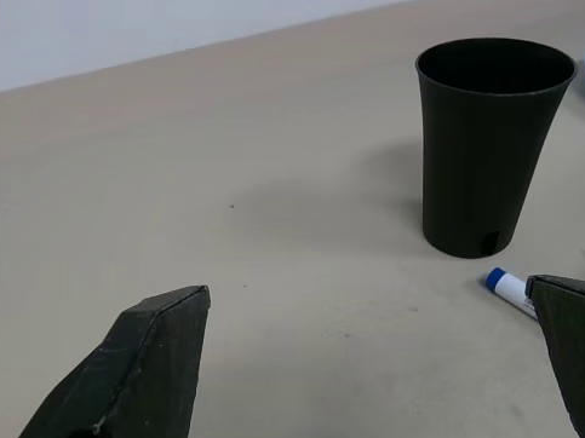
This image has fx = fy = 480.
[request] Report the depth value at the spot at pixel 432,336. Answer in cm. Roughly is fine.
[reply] 25
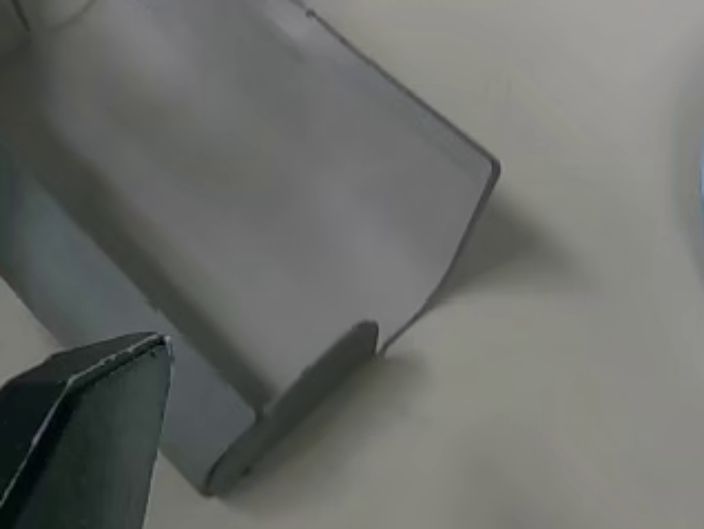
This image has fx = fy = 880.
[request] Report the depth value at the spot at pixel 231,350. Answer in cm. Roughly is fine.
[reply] 21
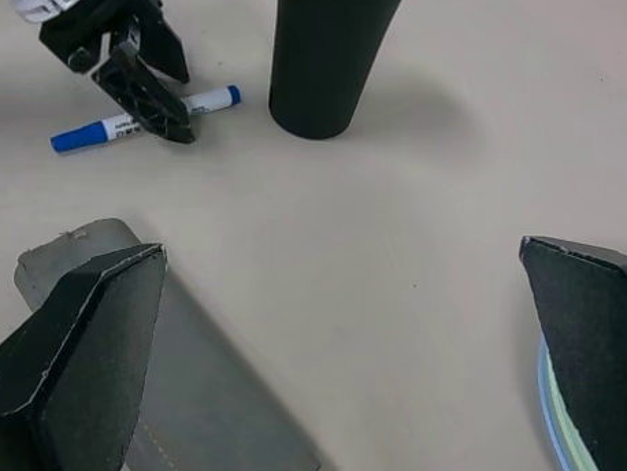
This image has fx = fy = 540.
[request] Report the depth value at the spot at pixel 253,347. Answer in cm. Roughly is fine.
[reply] 26
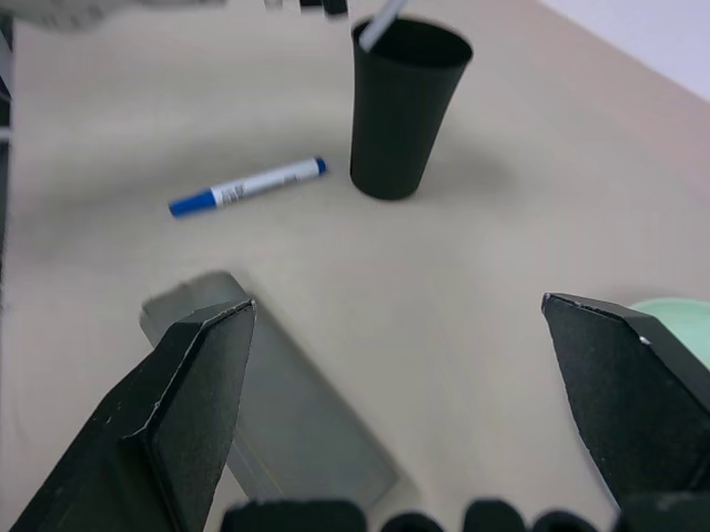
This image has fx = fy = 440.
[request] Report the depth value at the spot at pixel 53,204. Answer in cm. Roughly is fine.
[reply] 32
